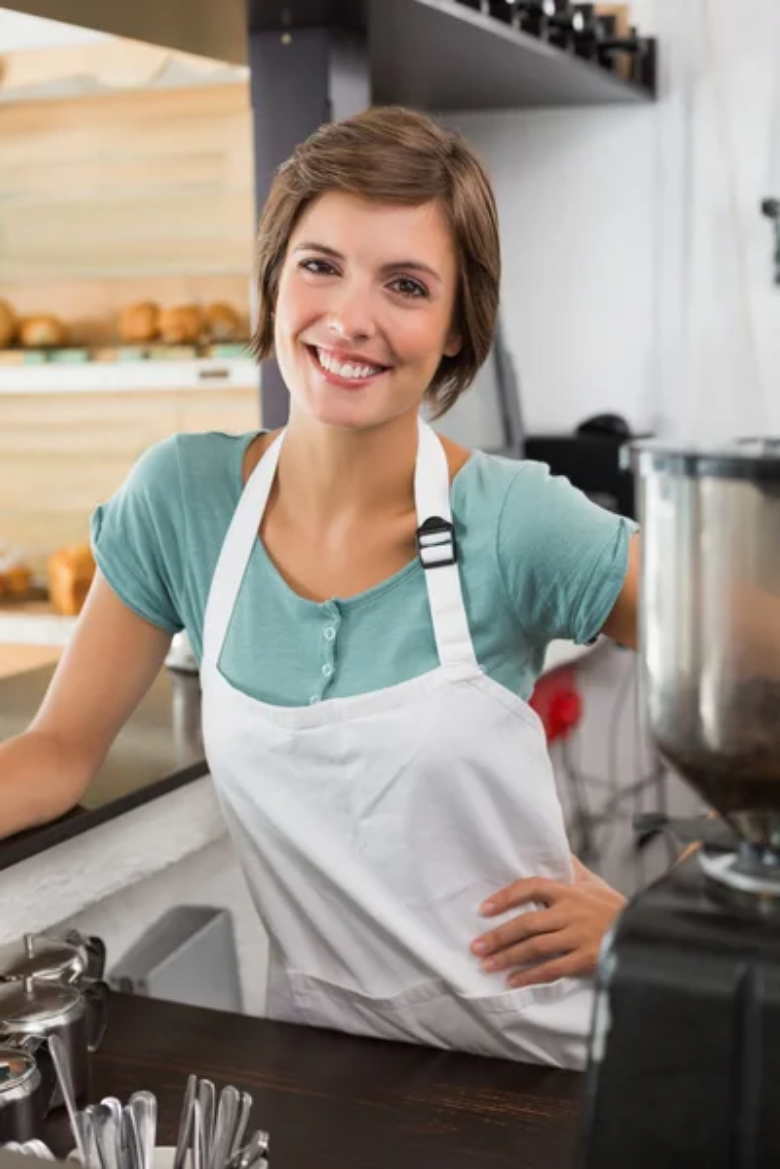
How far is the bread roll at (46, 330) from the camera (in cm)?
317.2
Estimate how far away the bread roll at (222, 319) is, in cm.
297.1
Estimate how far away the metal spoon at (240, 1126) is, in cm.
93.8
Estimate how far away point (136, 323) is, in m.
3.039
